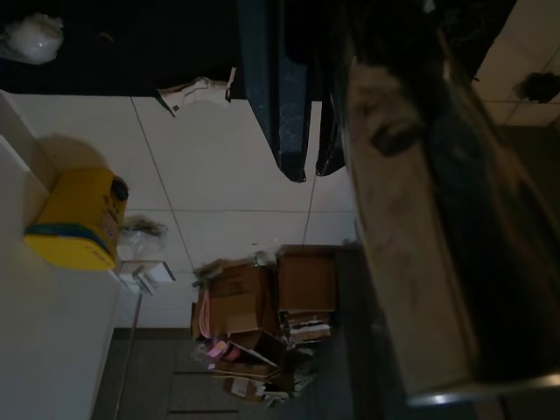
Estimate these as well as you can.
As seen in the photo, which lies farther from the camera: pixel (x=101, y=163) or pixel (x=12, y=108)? pixel (x=101, y=163)
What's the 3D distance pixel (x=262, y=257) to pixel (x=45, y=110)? around 0.953 metres
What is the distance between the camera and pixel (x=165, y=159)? around 1.056 metres
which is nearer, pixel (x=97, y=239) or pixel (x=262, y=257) pixel (x=97, y=239)
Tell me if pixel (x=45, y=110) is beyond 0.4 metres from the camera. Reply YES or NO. YES
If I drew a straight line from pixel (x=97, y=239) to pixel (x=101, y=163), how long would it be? around 0.250 metres
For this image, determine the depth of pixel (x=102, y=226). around 1.024 metres
